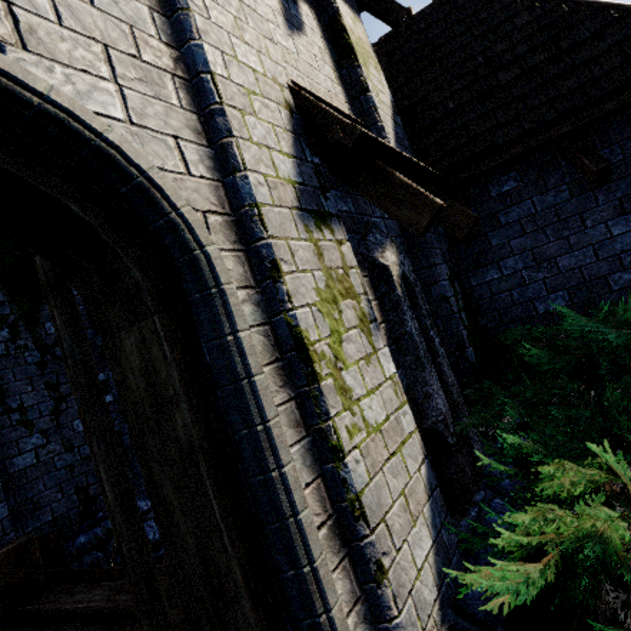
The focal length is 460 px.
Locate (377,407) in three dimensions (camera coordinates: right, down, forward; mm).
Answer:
(354, 515, 2637)

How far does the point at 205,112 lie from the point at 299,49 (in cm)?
231

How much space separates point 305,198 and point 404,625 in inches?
88.7

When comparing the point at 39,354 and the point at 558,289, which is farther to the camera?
the point at 39,354

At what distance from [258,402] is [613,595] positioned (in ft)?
6.08

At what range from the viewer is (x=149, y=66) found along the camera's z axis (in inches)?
82.4

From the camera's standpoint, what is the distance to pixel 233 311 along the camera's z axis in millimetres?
1840

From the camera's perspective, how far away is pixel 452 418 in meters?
3.84

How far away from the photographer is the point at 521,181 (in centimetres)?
524

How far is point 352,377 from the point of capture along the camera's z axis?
251cm

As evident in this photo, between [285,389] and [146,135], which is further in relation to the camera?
[285,389]

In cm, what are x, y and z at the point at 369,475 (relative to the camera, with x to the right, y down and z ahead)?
(28, 80, 234)

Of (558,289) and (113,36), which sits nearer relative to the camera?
(113,36)

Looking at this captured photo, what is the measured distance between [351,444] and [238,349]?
0.83m

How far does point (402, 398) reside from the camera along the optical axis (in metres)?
2.97

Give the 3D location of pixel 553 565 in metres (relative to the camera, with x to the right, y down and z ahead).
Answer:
(1.08, 1.12, 2.11)

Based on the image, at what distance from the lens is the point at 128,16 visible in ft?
6.81

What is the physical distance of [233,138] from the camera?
230 cm

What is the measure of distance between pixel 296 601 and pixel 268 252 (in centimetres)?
147

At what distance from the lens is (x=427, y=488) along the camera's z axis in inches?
112

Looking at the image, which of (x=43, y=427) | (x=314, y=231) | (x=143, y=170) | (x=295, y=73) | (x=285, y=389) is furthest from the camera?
(x=43, y=427)

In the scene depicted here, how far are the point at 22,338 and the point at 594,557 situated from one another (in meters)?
7.24

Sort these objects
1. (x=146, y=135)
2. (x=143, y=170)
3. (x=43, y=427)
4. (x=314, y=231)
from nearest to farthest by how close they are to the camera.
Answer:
1. (x=143, y=170)
2. (x=146, y=135)
3. (x=314, y=231)
4. (x=43, y=427)
